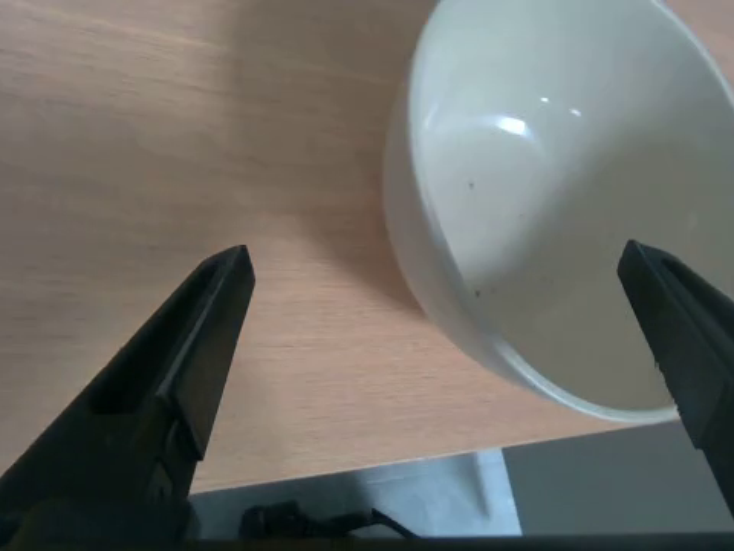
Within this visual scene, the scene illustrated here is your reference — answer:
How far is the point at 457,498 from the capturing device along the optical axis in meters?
0.99

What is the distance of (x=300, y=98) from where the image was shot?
0.20m

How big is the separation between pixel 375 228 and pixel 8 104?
0.13 m

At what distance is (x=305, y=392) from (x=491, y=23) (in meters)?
0.14

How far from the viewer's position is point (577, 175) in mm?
205

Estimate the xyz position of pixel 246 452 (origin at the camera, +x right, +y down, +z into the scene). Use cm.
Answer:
(-4.0, 5.9, 16.8)

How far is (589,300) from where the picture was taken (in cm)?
19.2

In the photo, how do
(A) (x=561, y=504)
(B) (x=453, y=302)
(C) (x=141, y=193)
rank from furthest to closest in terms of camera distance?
1. (A) (x=561, y=504)
2. (C) (x=141, y=193)
3. (B) (x=453, y=302)

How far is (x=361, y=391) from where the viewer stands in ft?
0.61

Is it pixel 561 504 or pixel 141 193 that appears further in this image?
pixel 561 504

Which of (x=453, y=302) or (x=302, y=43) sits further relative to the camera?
(x=302, y=43)

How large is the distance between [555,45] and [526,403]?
0.14 meters

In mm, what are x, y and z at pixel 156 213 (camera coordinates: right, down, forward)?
(-71, -21, 173)

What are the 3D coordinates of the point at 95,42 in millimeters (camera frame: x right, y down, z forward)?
(-94, -81, 178)

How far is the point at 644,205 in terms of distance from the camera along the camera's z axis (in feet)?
0.63

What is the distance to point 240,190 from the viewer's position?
7.30 inches

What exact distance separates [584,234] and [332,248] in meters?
0.11

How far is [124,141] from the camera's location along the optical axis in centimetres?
17.4

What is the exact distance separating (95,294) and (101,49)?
86mm

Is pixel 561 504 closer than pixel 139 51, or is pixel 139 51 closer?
pixel 139 51

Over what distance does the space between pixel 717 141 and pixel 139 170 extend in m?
0.21

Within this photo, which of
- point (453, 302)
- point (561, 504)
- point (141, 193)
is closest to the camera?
point (453, 302)

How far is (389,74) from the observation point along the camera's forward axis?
0.711 feet
